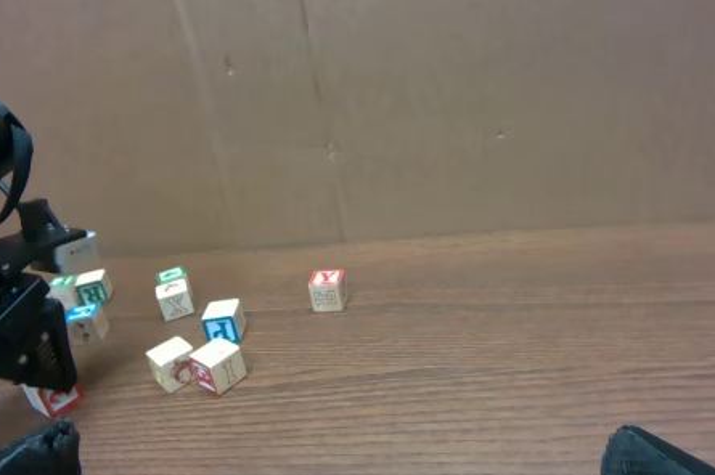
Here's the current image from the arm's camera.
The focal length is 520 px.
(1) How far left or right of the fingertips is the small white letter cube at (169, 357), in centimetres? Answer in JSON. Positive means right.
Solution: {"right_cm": -15.4}
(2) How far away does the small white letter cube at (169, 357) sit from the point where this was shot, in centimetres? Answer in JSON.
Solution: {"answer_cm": 42.5}
